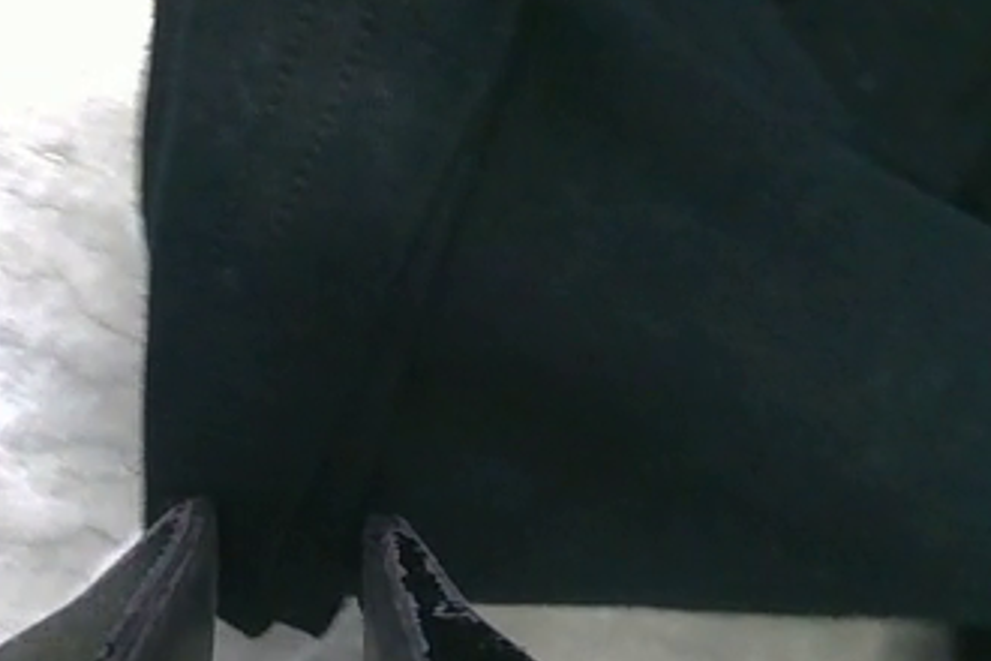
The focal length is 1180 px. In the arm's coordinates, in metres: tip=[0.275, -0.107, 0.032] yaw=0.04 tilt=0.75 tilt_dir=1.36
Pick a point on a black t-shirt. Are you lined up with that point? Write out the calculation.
Black t-shirt: at (731, 211)
Going straight down, the gripper lands at: (267, 506)
Gap right in the picture ≈ 0.065 m
Gap up in the picture ≈ 0.040 m
Picture right, in the arm's axes = (cos(yaw), sin(yaw)) = (cos(0.04), sin(0.04)) = (0.999, 0.040)
Picture up, in the arm's axes = (-sin(yaw), cos(yaw)) = (-0.040, 0.999)
Move = gap right × picture right + gap up × picture up = 0.065 × (0.999, 0.040) + 0.040 × (-0.040, 0.999) = (0.063, 0.043) m
Target = tip + move = (0.275, -0.107) + (0.063, 0.043) = (0.338, -0.064) m
Distance to move = √(0.063² + 0.043²) = 0.076 m
Lined up (within 0.02 m)? 0.076 ≥ 0.02, so no
